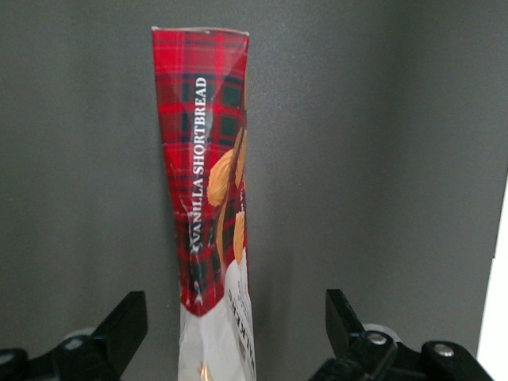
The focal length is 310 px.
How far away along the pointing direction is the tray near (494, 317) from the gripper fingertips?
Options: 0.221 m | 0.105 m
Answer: 0.105 m
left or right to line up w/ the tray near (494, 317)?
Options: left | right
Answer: right
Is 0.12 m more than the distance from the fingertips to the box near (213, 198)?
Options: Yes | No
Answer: Yes
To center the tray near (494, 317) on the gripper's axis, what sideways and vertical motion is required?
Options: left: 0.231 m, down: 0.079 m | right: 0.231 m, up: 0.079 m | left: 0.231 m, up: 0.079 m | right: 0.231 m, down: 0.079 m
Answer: right: 0.231 m, down: 0.079 m
